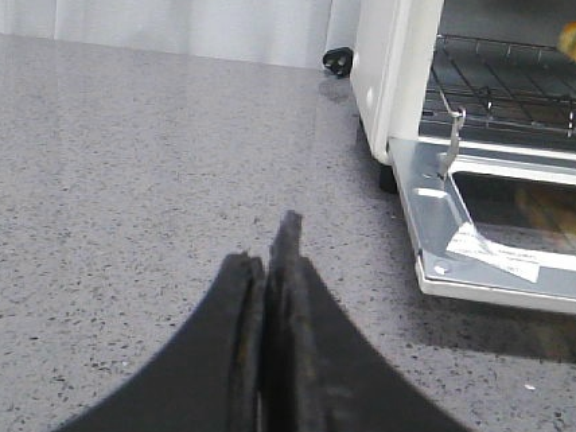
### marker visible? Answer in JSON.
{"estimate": false}

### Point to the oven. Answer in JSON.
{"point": [401, 22]}

